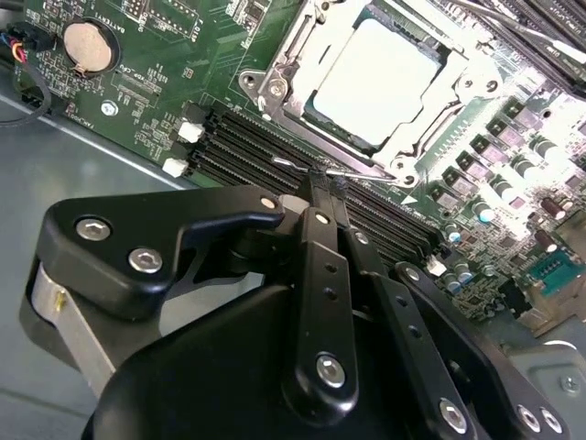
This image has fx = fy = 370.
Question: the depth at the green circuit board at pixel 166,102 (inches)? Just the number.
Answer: 6.8

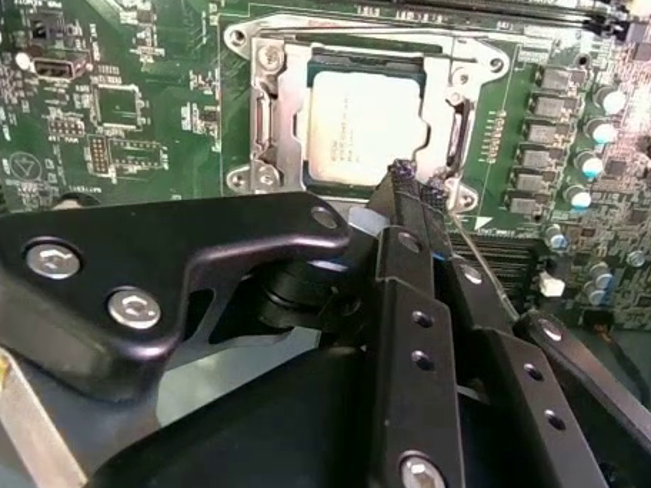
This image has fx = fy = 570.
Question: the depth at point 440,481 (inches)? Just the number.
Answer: 2.5

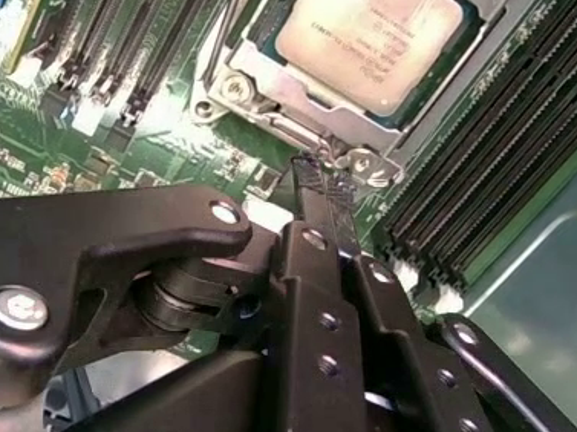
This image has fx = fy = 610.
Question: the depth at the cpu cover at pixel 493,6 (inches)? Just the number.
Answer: 6.9

